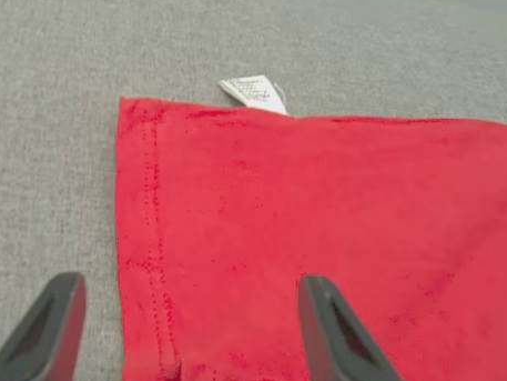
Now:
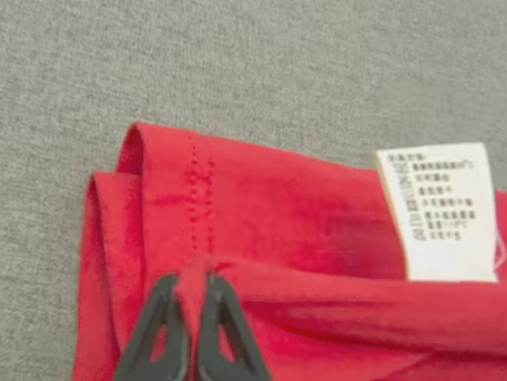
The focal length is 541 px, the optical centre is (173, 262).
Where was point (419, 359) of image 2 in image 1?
out of view
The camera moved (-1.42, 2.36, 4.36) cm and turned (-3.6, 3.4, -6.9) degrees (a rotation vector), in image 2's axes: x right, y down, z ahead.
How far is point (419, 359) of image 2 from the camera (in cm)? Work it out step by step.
Match in image 1: out of view, so can't triangulate
Estimated depth ≈ 14.7 cm
